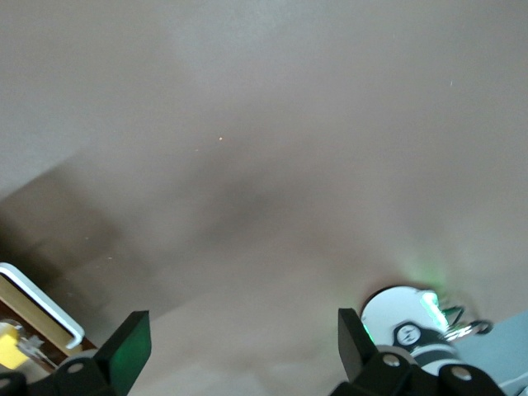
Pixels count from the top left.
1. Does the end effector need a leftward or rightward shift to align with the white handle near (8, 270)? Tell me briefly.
Left, no doubt.
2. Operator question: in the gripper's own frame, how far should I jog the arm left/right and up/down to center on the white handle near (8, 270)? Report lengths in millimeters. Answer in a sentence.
Shift 339 millimetres left and 68 millimetres down.
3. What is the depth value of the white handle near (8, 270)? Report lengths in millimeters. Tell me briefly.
Estimated at 433 millimetres.
